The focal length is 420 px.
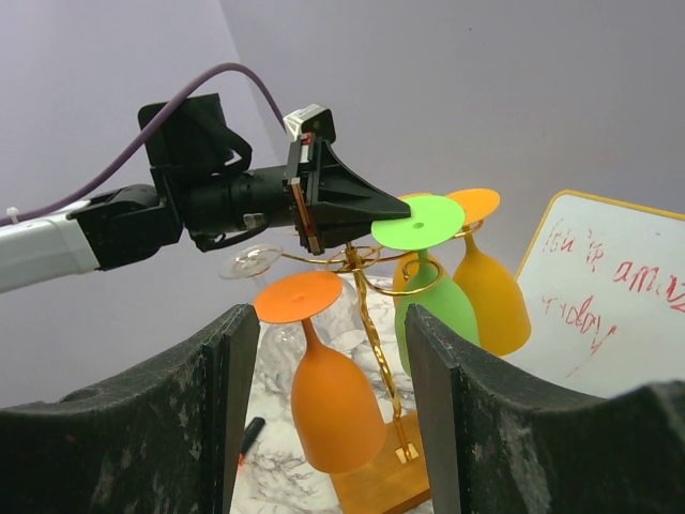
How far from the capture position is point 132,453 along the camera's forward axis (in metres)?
0.063

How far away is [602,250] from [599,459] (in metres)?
0.605

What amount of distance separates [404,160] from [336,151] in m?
0.177

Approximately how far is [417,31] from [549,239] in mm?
402

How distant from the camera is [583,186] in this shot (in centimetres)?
65.9

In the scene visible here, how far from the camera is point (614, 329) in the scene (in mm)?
513

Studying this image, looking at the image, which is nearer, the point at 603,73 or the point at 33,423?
the point at 33,423

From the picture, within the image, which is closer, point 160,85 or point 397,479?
point 397,479

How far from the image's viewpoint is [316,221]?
352mm

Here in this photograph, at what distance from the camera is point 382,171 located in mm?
897

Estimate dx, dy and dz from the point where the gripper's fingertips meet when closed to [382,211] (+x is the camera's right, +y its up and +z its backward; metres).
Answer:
(0.036, 0.060, -0.200)

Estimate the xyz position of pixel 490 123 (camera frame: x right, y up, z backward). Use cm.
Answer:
(24.3, 22.9, -70.0)

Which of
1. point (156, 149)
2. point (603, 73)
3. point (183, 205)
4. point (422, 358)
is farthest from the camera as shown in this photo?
point (603, 73)

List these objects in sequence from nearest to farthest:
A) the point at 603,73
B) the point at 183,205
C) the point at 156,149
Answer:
the point at 156,149, the point at 183,205, the point at 603,73

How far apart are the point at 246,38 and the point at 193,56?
130 millimetres

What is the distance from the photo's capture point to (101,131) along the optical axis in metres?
0.774

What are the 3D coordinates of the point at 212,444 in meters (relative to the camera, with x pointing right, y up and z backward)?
(-0.032, -0.044, -0.098)

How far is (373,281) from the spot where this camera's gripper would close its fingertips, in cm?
90.6

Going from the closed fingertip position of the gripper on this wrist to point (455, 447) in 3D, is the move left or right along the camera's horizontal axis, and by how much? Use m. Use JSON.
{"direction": "right", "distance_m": 0.027}

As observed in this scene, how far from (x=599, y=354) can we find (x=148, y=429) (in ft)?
1.905

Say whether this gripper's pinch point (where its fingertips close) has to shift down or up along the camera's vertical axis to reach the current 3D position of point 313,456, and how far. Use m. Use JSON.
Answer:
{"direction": "down", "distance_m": 0.157}

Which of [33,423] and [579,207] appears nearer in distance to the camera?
[33,423]

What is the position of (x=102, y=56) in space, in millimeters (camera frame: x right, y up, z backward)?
(-450, 377, -765)

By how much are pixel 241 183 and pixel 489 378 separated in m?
0.331

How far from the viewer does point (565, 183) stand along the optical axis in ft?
2.212

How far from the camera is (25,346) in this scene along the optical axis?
71.0 centimetres

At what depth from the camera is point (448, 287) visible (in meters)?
0.341
